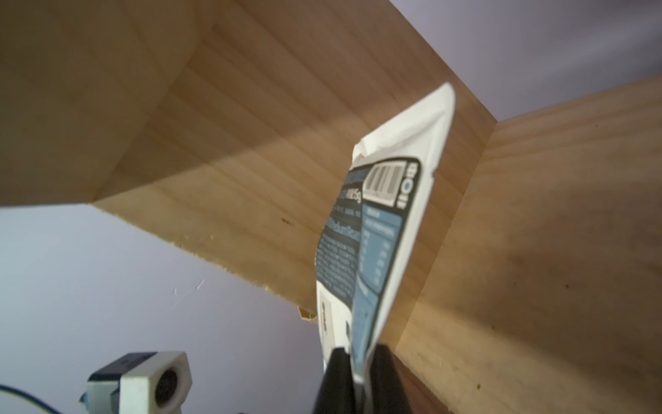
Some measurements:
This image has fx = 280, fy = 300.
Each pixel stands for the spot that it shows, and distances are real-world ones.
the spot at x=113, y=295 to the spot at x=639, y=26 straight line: 31 in
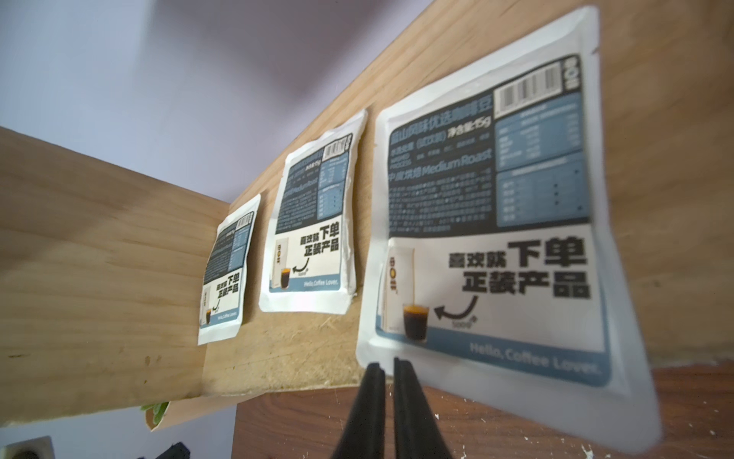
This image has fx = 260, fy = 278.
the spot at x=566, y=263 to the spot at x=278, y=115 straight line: 16 in
